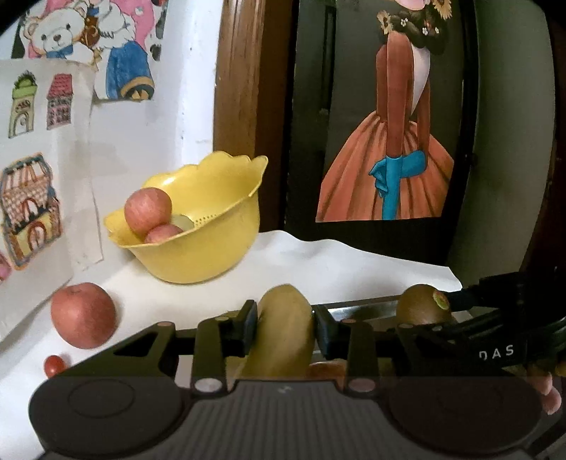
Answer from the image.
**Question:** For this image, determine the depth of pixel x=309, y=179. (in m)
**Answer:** It's about 0.696 m away.

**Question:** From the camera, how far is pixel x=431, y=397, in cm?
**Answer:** Somewhere near 4.7 cm.

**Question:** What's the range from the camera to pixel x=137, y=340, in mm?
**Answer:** Depth: 80 mm.

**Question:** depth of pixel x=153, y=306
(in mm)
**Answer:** Roughly 272 mm from the viewpoint.

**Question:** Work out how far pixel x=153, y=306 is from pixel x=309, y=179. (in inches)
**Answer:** 21.2 in or so.

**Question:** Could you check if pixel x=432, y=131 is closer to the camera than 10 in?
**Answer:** no

